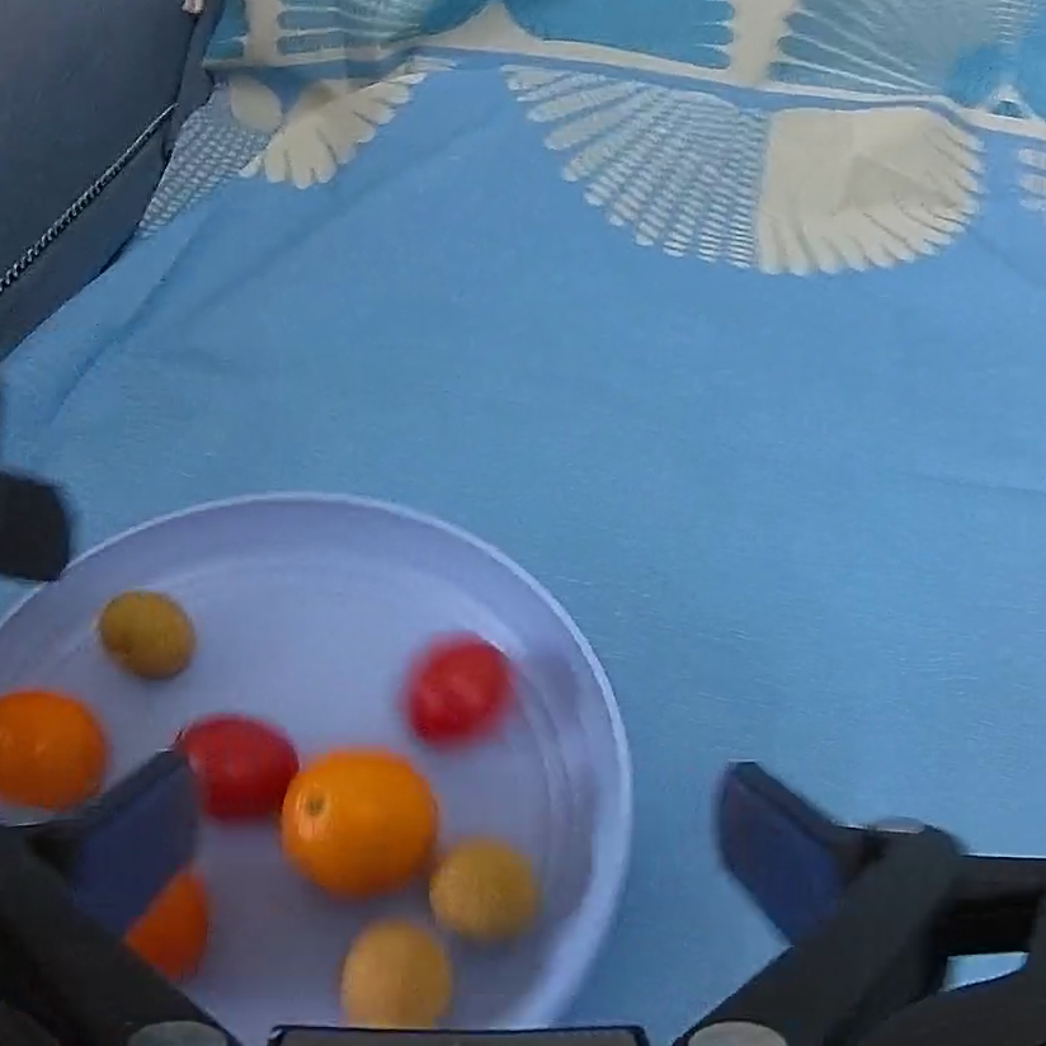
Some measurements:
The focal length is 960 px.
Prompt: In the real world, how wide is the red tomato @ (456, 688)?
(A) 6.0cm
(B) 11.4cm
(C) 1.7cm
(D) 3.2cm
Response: (D)

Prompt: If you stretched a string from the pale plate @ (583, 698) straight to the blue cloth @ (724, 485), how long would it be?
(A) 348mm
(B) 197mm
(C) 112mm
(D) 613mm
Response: (C)

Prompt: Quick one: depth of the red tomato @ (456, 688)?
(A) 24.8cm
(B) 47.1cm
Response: (A)

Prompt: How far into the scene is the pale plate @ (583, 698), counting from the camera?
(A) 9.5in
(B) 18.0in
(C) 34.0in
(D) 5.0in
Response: (A)

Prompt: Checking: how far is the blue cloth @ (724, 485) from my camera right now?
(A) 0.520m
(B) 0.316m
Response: (B)

